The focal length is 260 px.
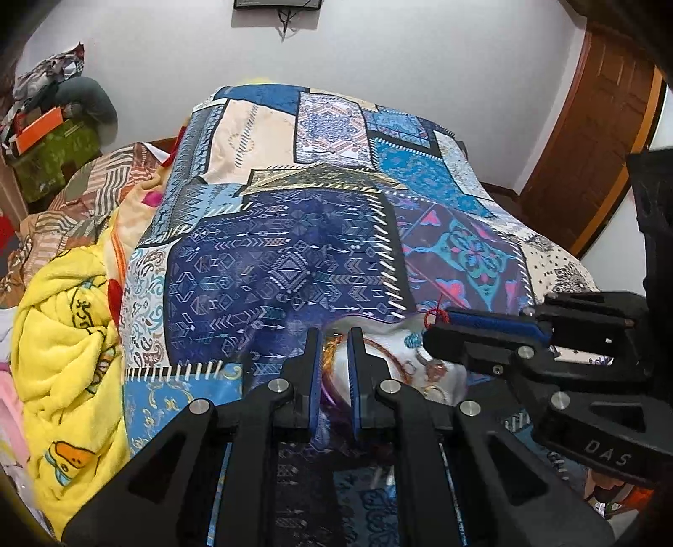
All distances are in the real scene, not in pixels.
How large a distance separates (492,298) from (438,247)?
0.082 metres

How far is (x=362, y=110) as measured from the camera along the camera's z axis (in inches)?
23.87

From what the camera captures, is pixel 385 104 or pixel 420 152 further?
pixel 385 104

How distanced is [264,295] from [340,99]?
64.8cm

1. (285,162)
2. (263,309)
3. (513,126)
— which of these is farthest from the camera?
(513,126)

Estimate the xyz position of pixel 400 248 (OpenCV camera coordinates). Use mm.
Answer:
(60, -22, 241)

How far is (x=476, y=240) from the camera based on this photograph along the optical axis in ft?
0.918

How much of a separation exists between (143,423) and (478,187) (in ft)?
2.619

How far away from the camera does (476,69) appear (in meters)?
1.033

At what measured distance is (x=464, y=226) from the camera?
0.953ft

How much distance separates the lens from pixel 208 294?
17.7 cm

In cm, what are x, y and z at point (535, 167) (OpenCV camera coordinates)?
(163.3, -85.7, 154.6)

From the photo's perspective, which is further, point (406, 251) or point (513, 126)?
point (513, 126)

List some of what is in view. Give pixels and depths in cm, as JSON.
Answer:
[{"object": "white dish", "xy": [421, 362], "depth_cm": 15.3}]

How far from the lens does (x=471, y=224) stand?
0.305 metres

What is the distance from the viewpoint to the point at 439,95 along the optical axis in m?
1.187

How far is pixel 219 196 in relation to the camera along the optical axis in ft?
0.847

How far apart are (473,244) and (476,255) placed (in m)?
0.021
